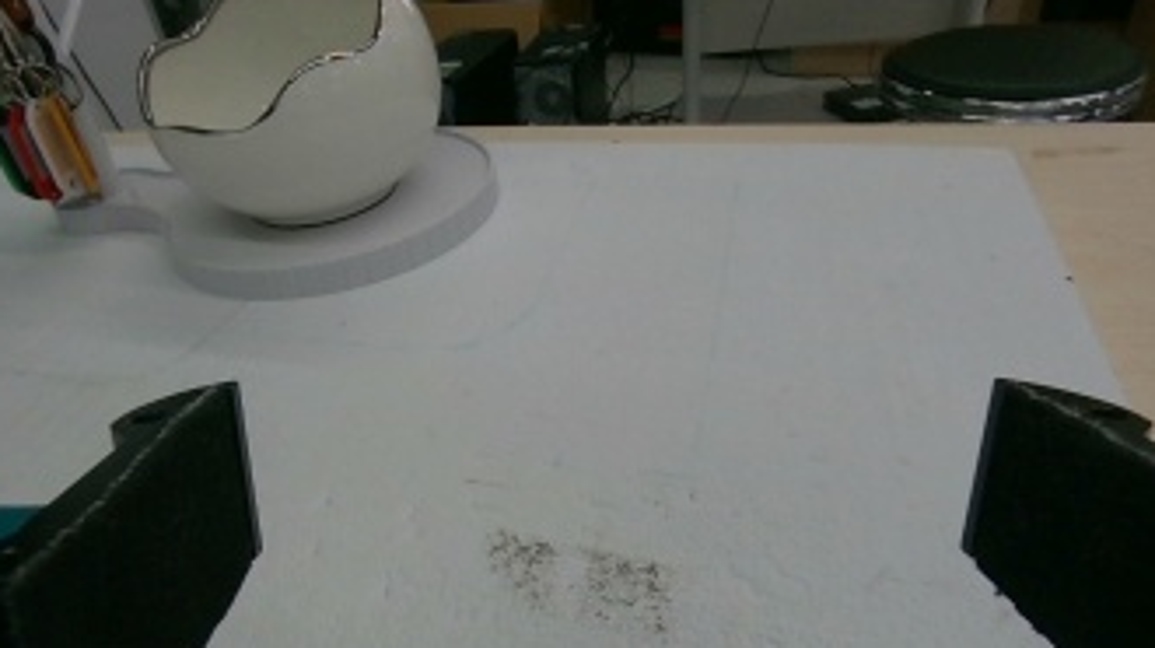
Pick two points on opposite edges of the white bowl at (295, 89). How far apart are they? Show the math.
Real size ~ 12.2 cm
Edges: (152, 132), (435, 64)
Size in pixels = sqrt((435 - 152)**2 + (132 - 64)**2) = 291 px
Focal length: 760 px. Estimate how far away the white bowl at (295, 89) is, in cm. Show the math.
Distance from the camera = focal length * real size / size in pixels = 760 * 12.2 / 291 = 31.9 cm
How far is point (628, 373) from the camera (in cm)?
26.3
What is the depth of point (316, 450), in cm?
25.0
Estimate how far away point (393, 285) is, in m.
0.33
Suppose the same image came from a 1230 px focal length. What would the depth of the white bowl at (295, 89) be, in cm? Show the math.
Distance from the camera = focal length * real size / size in pixels = 1230 * 12.2 / 291 = 51.6 cm
